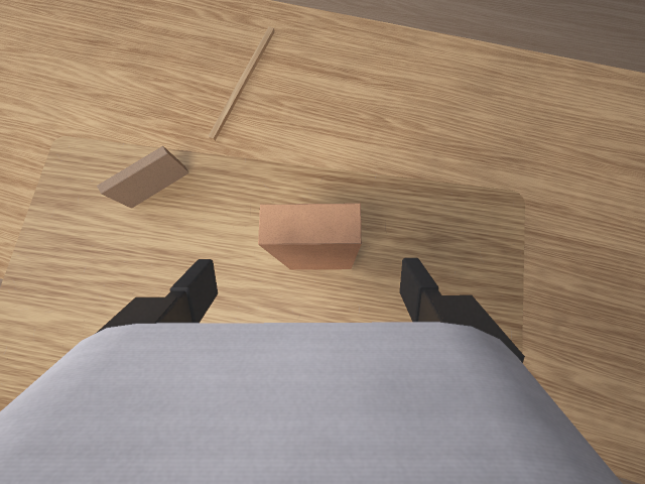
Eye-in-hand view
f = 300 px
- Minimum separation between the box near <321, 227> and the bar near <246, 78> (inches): 7.8
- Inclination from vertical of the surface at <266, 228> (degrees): 90
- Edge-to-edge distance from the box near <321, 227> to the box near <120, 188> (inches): 7.3
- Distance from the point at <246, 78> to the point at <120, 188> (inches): 9.6
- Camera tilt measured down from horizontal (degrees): 78
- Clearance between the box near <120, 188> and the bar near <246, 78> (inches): 2.2
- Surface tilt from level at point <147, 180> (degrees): 90
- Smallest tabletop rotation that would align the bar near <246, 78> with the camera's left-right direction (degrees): 66
